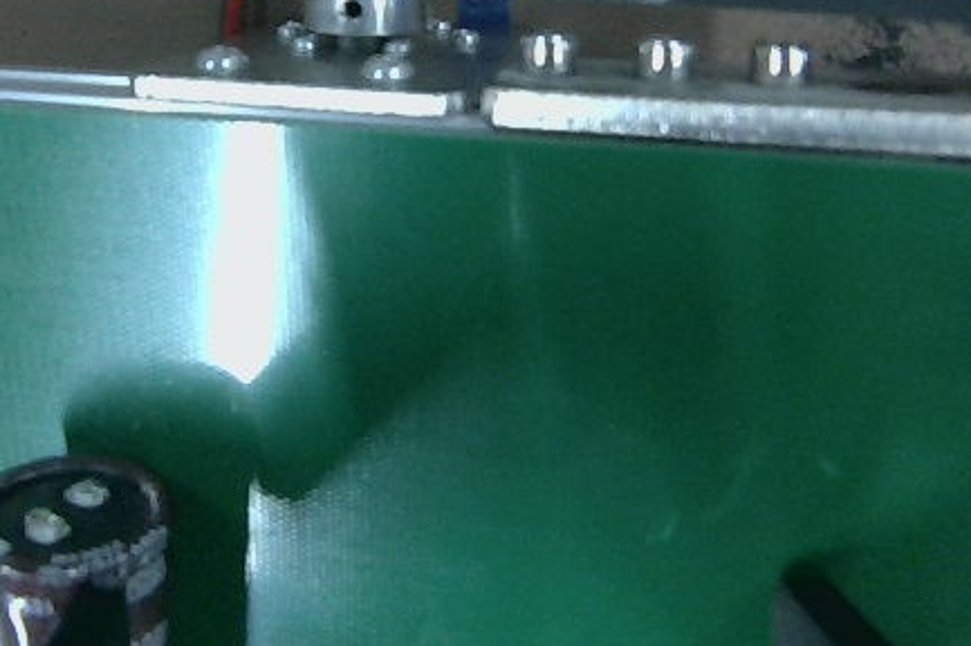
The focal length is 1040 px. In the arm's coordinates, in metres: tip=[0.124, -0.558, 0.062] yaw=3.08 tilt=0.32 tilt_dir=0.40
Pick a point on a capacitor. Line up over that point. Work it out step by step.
Capacitor: at (57, 606)
Going straight down, the gripper lands at: (442, 603)
Offset right in the picture ≈ -0.045 m
Offset up in the picture ≈ 0.013 m
Picture right, in the arm's axes = (cos(yaw), sin(yaw)) = (cos(3.08), sin(3.08)) = (-0.998, 0.062)
Picture up, in the arm's axes = (-sin(yaw), cos(yaw)) = (-0.062, -0.998)
Move = offset right × picture right + offset up × picture up = -0.045 × (-0.998, 0.062) + 0.013 × (-0.062, -0.998) = (0.044, -0.016) m
Goal = tip + move = (0.124, -0.558) + (0.044, -0.016) = (0.168, -0.574) m
Length of the move = √(0.044² + (-0.016)²) = 0.047 m
Lined up to begin with (within 0.02 m)? 0.047 ≥ 0.02, so no
